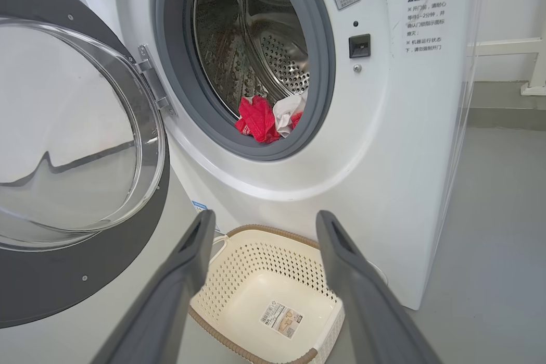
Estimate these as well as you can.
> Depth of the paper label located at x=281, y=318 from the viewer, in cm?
About 54.5 centimetres from the camera.
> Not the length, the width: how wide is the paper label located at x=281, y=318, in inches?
Maybe 2.0 inches.
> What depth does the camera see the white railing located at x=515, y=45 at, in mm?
Close to 817 millimetres.
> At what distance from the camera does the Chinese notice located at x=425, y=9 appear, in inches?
The depth is 8.2 inches.
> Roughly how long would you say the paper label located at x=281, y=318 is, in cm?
7.9 centimetres.
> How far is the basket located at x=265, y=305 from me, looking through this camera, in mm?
The basket located at x=265, y=305 sits about 580 millimetres away.
